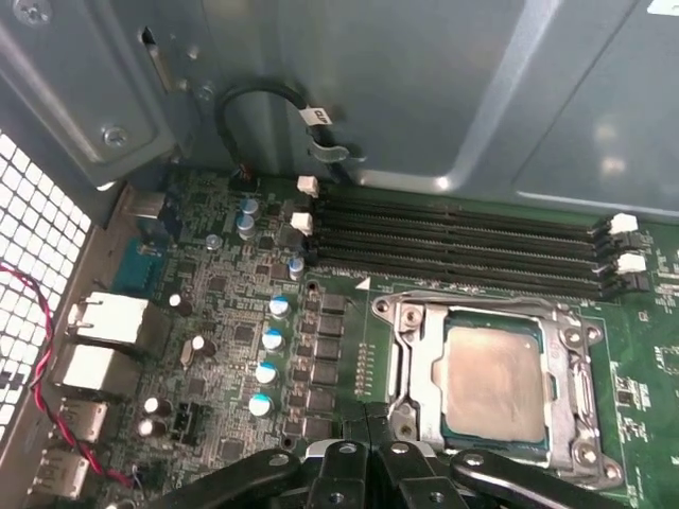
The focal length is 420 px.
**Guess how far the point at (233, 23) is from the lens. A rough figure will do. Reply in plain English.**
Approximately 14 centimeters.

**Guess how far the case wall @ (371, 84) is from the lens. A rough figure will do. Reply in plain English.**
Approximately 16 centimeters.

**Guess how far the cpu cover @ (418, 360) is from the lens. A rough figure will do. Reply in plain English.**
Approximately 17 centimeters.

